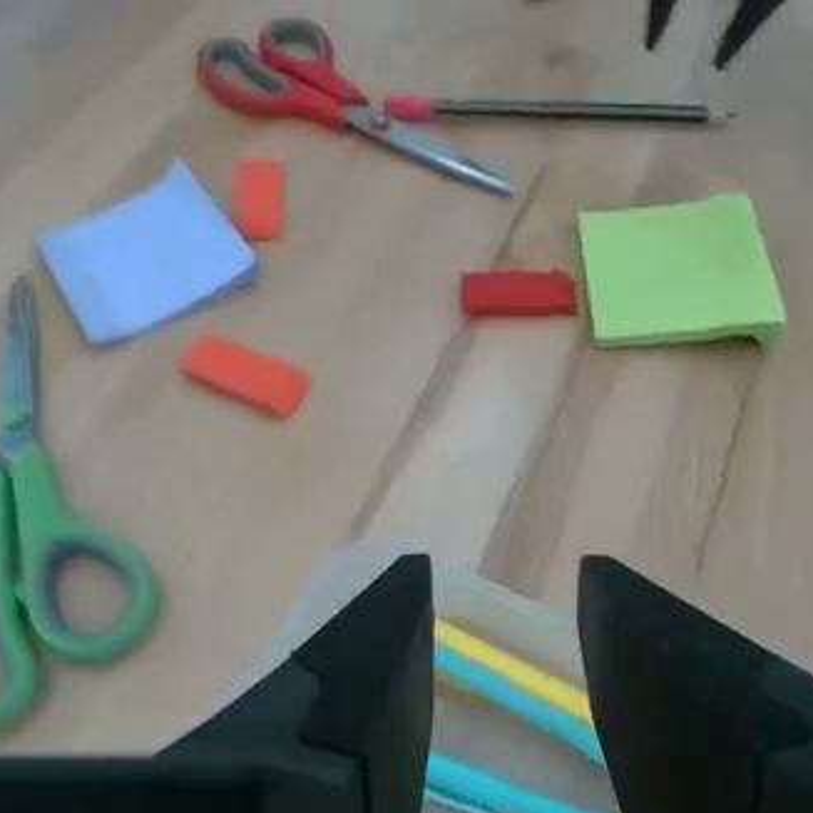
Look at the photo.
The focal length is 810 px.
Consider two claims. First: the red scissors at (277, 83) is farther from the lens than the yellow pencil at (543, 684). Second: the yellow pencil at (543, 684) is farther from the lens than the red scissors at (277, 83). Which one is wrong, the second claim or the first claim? the second claim
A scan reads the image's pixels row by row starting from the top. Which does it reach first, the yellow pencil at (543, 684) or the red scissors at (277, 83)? the red scissors
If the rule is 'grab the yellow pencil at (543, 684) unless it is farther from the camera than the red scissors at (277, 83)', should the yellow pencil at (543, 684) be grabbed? yes
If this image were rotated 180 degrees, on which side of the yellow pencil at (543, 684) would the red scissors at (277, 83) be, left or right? right
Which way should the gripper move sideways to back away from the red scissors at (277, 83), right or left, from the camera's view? right
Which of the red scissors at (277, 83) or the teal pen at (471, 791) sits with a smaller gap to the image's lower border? the teal pen
